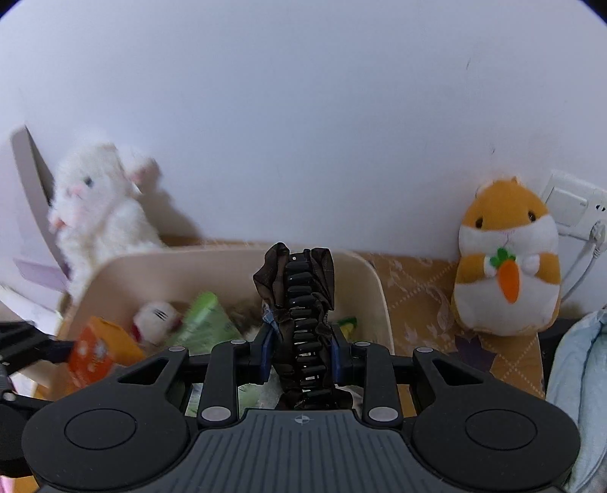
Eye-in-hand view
depth from camera for the spot at pixel (142, 379)
A. 7.1 centimetres
B. 11.8 centimetres
C. 2.6 centimetres
D. 4.3 centimetres
A. 7.1 centimetres

Camera distance of the spot at pixel (238, 29)?
A. 18.8 centimetres
B. 29.6 centimetres
A. 18.8 centimetres

Not the pixel distance, the real one: how far is the spot at pixel (142, 379) from the spot at pixel (169, 311)?
A. 46.0 centimetres
B. 31.3 centimetres
C. 21.3 centimetres
C. 21.3 centimetres

Work out whether the spot at pixel (507, 175) or the spot at pixel (295, 357) is the more distant one.
A. the spot at pixel (507, 175)
B. the spot at pixel (295, 357)
A. the spot at pixel (507, 175)

How far away does the spot at pixel (169, 311) sit from the point where this was shot?
A. 101.3 centimetres
B. 51.9 centimetres
C. 197.8 centimetres
D. 26.6 centimetres
D. 26.6 centimetres

Range to the spot at pixel (299, 272)?
A. 13.2 centimetres
B. 1.2 centimetres
C. 2.7 centimetres
D. 6.0 centimetres
A. 13.2 centimetres

Could you check if the spot at pixel (282, 426) is closer to the camera than 2 centimetres?
A. No
B. Yes
A. No

How far is the spot at pixel (282, 426) located from the spot at pixel (238, 29)?
A. 43.0 centimetres
B. 28.1 centimetres
B. 28.1 centimetres

